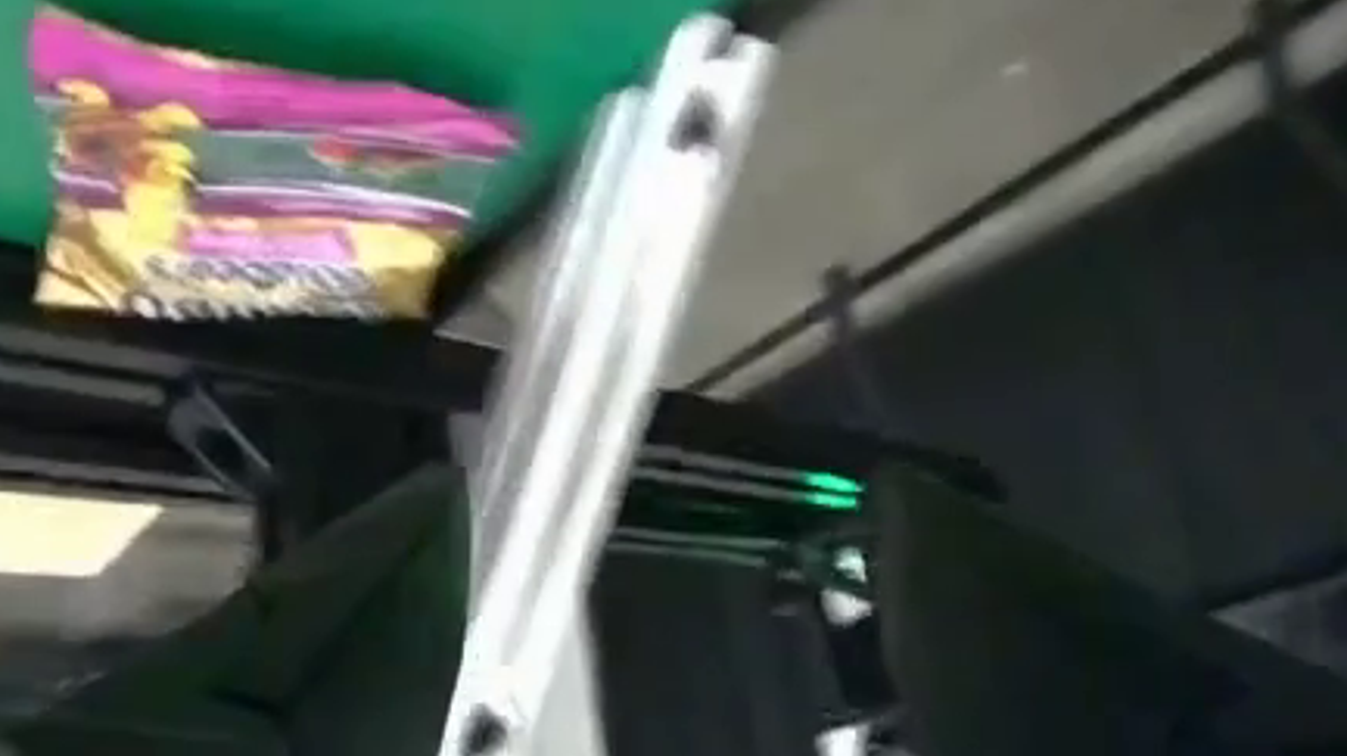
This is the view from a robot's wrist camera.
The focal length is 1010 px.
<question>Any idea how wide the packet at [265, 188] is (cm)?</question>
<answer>8.3 cm, roughly.</answer>
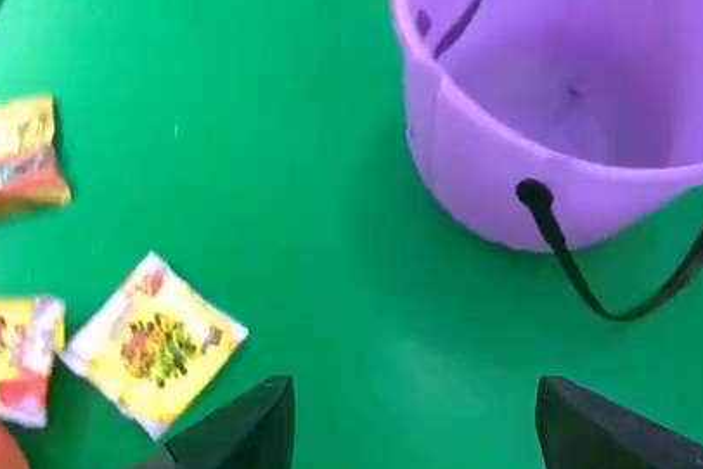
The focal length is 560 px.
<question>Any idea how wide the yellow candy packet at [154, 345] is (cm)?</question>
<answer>7.5 cm, roughly.</answer>
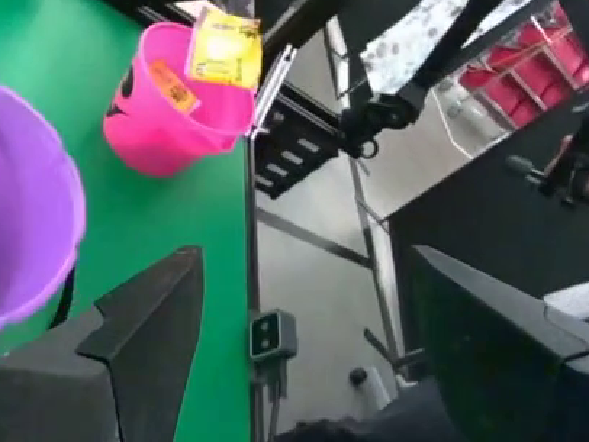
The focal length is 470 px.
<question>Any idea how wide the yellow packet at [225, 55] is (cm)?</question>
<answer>6.7 cm, roughly.</answer>
